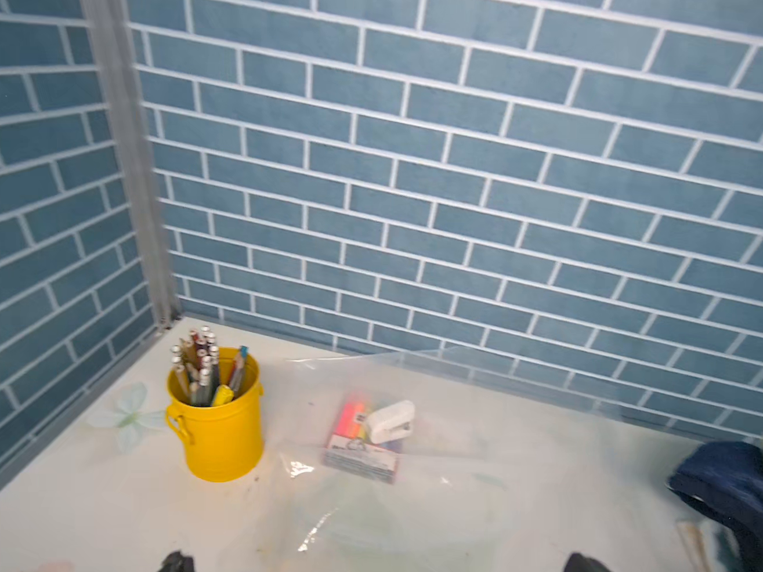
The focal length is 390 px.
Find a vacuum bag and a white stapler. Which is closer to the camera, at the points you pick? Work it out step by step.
Vacuum bag: pixel (407, 545), depth ~ 42.1 cm
White stapler: pixel (387, 421), depth ~ 53.5 cm
Comparison: 42.1 < 53.5
Closer to the camera: vacuum bag
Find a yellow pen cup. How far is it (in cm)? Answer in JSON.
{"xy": [217, 429], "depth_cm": 40.2}
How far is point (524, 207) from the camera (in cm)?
50.0
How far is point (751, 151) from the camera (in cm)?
44.1
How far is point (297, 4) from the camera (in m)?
0.41
